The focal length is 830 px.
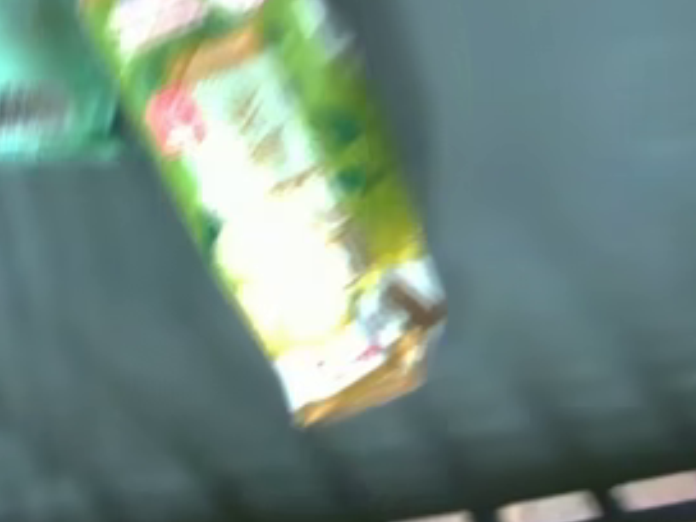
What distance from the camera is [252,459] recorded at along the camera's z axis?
0.272m

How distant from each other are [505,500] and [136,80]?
0.166m

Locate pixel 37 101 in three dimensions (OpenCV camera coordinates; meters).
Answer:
(-0.086, -0.044, 0.221)

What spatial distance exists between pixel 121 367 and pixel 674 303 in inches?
6.96

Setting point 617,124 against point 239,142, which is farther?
point 617,124

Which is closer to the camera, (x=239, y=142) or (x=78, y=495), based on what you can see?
(x=239, y=142)

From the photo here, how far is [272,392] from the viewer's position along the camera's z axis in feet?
0.881

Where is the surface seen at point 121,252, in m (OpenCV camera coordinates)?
(-0.071, -0.003, 0.256)

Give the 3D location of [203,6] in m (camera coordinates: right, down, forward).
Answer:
(-0.037, -0.065, 0.208)

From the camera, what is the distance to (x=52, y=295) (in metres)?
0.257

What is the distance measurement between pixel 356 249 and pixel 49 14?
0.107 metres

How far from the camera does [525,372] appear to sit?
27.3 cm

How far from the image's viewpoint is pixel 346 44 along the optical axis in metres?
0.249

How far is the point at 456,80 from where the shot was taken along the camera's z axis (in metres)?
0.254

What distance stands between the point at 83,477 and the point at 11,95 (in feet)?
0.410

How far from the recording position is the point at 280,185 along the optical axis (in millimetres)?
212

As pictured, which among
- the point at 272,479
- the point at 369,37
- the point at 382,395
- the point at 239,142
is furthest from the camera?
the point at 272,479

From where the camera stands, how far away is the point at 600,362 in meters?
0.274

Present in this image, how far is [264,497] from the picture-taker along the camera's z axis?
0.884 ft

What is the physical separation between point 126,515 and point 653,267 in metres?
0.186

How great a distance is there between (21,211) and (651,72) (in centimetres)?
19.8

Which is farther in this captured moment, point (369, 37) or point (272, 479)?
point (272, 479)

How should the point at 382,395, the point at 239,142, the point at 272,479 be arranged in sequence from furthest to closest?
the point at 272,479 > the point at 382,395 > the point at 239,142
